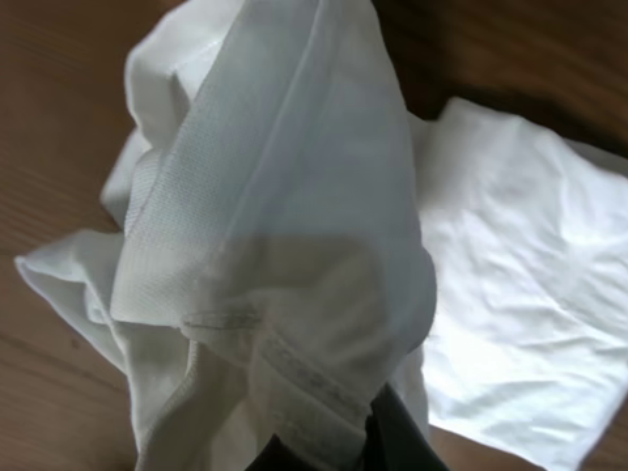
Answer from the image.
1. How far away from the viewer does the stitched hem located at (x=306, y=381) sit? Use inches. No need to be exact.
3 inches
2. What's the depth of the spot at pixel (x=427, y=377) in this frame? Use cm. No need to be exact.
27 centimeters
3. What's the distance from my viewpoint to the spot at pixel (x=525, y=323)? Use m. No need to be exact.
0.25 meters
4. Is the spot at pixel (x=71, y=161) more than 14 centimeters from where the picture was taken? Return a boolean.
true
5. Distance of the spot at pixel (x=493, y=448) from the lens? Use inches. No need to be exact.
11 inches
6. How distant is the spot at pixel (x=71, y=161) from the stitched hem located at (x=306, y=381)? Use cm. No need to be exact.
27 centimeters
